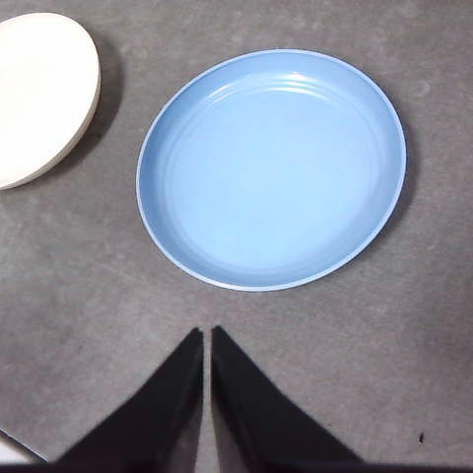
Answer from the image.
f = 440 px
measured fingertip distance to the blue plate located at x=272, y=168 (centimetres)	25.0
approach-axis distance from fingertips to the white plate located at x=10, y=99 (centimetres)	37.0
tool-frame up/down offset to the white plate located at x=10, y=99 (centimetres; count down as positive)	-3.7
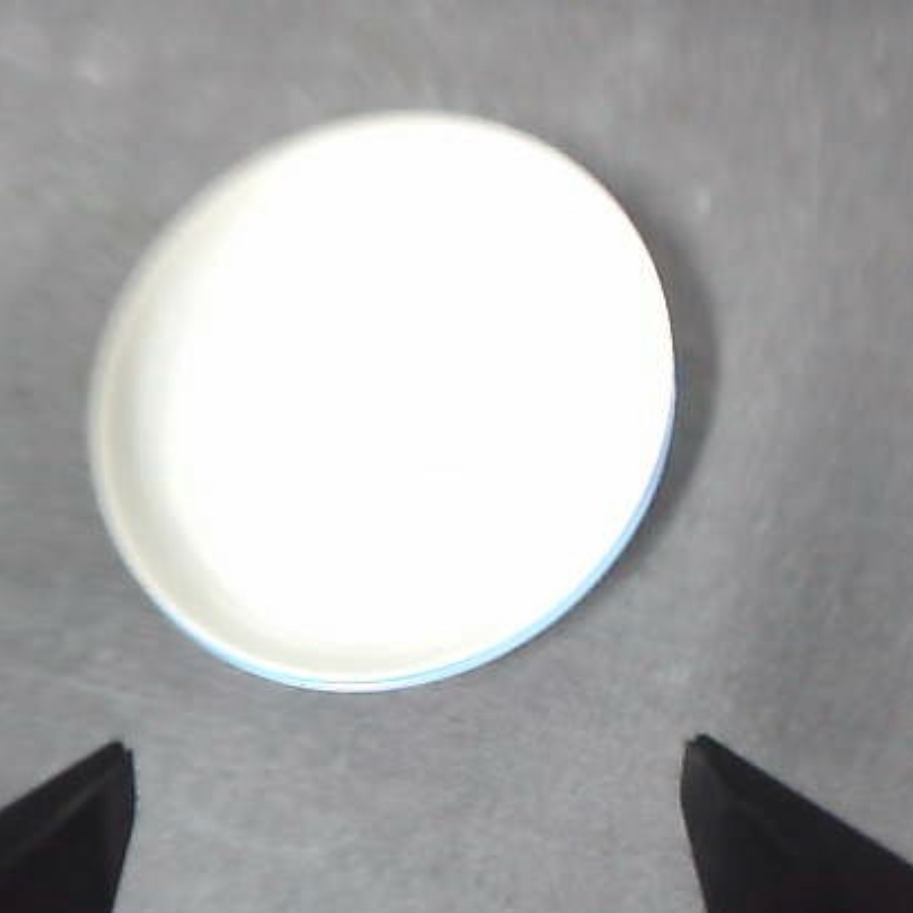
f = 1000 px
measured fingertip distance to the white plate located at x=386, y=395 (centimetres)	25.9
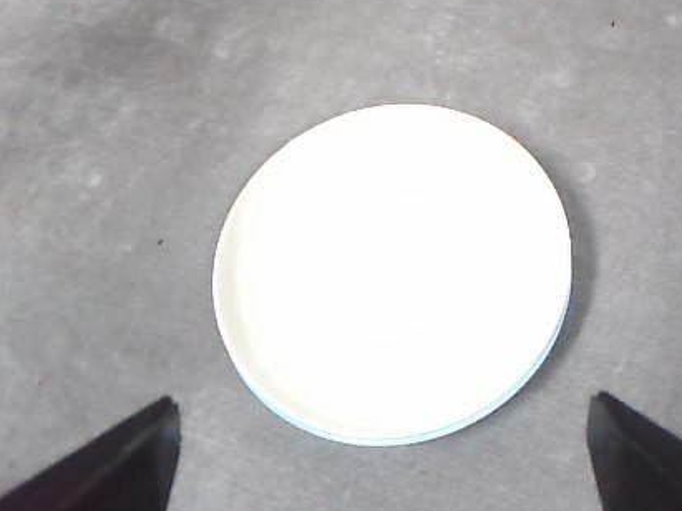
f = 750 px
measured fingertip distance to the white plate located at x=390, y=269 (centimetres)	32.2
